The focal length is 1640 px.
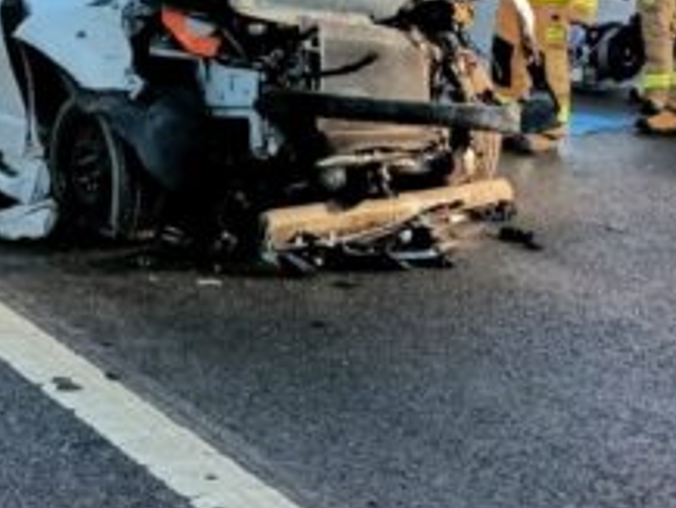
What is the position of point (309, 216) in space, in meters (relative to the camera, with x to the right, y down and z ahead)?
(-0.11, -0.14, 6.13)

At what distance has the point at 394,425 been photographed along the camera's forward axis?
184 inches

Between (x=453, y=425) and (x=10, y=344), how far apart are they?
1.48m

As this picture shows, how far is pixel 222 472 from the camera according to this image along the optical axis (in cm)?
425

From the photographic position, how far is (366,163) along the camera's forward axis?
20.5ft

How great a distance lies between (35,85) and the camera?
21.7 ft

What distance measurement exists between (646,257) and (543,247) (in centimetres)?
41

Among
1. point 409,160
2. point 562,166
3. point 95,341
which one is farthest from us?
point 562,166

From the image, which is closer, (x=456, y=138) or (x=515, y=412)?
(x=515, y=412)

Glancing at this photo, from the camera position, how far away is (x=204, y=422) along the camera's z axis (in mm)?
4609

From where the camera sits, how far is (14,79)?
6.64 meters

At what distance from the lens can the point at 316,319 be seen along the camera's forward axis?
223 inches

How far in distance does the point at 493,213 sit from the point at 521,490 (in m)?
2.71

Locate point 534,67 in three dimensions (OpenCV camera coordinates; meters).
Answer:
(0.88, -0.84, 7.39)

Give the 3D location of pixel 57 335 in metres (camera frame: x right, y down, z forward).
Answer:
(-0.92, 0.26, 5.36)

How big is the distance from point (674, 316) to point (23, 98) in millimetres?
2708

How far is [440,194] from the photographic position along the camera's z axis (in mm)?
6476

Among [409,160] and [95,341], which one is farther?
[409,160]

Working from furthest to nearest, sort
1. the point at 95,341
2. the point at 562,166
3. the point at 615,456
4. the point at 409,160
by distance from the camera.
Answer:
the point at 562,166 → the point at 409,160 → the point at 95,341 → the point at 615,456

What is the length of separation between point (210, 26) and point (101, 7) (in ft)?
1.47

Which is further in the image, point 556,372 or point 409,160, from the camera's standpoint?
point 409,160

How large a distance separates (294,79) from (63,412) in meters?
1.85

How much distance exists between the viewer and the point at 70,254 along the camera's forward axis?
6402mm
